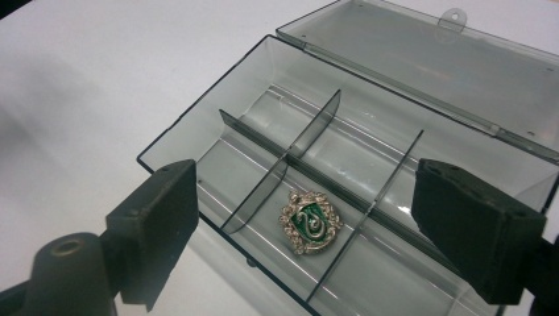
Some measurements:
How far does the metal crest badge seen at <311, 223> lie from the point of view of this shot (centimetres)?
roughly 16.7 cm
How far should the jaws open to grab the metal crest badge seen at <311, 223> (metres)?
roughly 0.031 m
